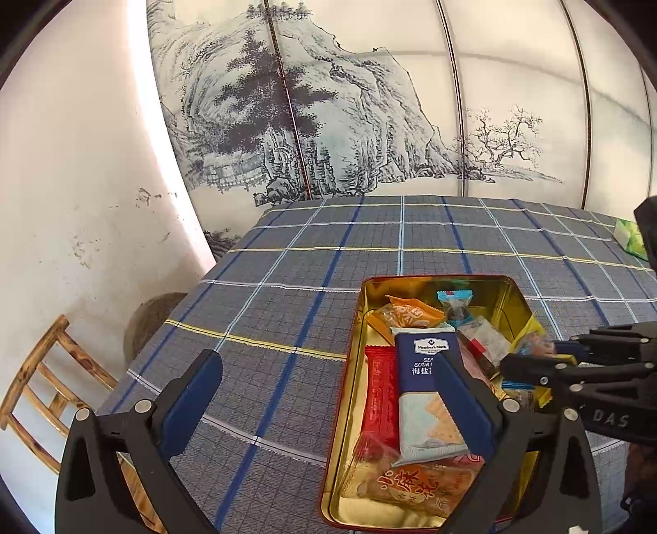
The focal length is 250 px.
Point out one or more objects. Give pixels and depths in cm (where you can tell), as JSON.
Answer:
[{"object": "grey-blue checked cloth", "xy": [288, 263], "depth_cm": 42.5}, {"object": "red packet", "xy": [382, 399], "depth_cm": 18.9}, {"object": "wooden chair", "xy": [53, 390]}, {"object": "small green box", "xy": [630, 238]}]

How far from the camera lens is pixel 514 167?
559 mm

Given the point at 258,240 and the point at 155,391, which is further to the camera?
the point at 258,240

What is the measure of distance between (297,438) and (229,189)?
0.840m

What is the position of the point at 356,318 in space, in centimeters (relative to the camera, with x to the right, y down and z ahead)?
(2.7, 3.6, 22.8)

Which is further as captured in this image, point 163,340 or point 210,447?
point 163,340

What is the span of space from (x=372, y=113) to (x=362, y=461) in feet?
2.480

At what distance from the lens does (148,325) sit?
2.493ft

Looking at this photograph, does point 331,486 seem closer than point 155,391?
Yes

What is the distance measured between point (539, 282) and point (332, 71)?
0.703 meters

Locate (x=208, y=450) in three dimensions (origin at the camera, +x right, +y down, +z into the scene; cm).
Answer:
(-11.0, 16.0, 17.7)

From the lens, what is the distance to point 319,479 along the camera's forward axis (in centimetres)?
15.3

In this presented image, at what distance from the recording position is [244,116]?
643 millimetres

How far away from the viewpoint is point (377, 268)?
0.371 metres

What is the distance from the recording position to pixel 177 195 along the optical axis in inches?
33.86

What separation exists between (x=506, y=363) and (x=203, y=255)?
3.671ft

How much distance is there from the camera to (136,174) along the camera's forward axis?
26.35 inches

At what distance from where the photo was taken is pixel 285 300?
13.60 inches
